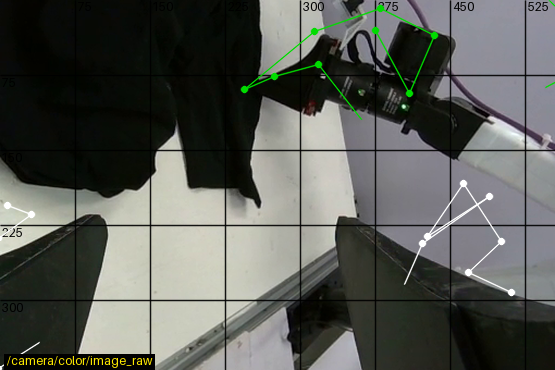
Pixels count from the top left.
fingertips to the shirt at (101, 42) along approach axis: 8.6 inches
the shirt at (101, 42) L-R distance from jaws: left by 4.0 inches
